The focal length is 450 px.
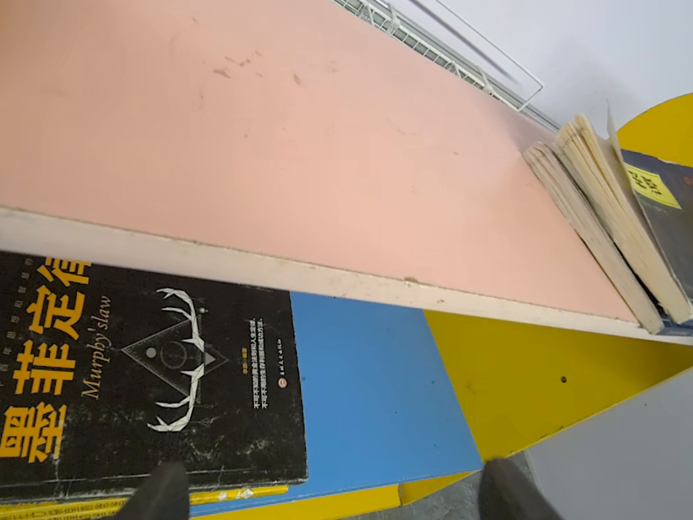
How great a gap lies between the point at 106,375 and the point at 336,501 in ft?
1.21

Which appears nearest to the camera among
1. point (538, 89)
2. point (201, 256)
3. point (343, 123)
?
point (201, 256)

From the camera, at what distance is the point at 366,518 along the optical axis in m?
0.56

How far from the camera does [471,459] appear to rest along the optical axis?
0.51m

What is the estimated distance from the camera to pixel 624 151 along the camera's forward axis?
1.001ft

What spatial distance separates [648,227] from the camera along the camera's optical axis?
266 mm

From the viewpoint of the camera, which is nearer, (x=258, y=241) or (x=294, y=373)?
(x=258, y=241)

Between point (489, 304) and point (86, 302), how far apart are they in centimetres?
23.0

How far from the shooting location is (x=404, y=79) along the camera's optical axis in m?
0.27

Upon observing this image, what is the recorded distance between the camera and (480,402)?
1.750ft

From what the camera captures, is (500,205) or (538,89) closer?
(500,205)

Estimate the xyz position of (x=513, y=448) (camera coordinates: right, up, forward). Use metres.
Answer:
(0.176, -0.185, 0.497)

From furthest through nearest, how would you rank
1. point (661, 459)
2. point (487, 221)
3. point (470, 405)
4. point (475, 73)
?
point (661, 459), point (470, 405), point (475, 73), point (487, 221)

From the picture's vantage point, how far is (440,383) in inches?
21.76

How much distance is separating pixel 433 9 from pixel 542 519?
0.44 m

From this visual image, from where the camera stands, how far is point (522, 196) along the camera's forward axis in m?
0.26

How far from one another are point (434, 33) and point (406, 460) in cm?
39.6

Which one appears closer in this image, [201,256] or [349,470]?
[201,256]

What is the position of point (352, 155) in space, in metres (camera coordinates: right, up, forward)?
(0.002, 0.039, 0.174)

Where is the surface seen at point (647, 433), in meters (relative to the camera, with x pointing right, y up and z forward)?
(0.454, -0.242, 0.718)

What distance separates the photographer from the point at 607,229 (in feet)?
0.90

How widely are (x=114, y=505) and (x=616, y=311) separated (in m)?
0.29

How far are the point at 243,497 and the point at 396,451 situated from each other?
0.19 metres
